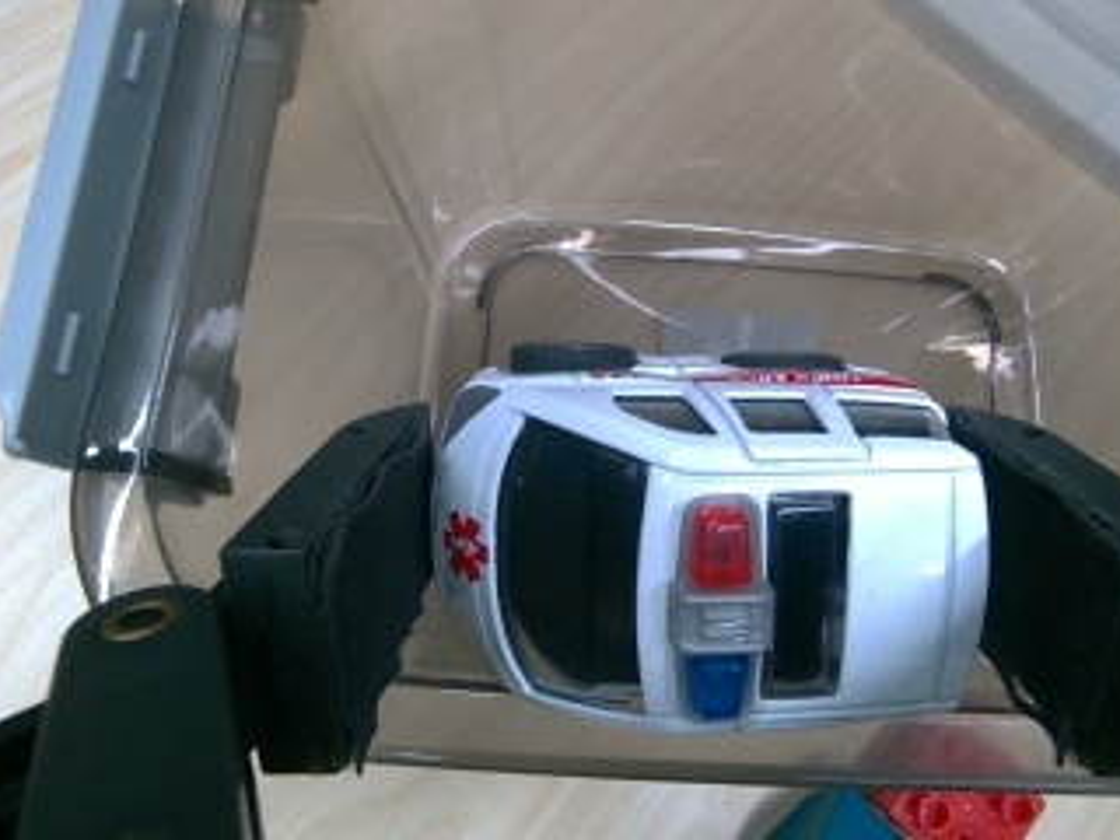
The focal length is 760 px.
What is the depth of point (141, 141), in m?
0.125
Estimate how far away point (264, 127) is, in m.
0.130
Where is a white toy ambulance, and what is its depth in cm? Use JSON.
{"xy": [722, 561], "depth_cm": 7.4}
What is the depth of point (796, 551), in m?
0.077
